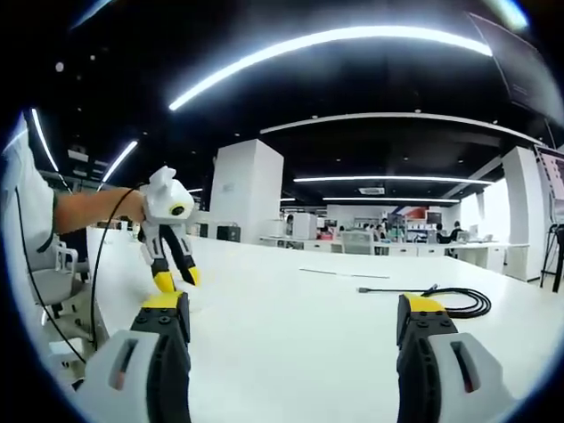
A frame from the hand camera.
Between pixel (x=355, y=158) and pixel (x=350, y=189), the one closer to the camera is pixel (x=355, y=158).
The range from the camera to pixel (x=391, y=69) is 1.54 meters.
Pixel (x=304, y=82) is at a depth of 2.13 meters.
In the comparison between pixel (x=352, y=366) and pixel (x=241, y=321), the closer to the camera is pixel (x=352, y=366).
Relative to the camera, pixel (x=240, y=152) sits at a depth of 3.57 meters.
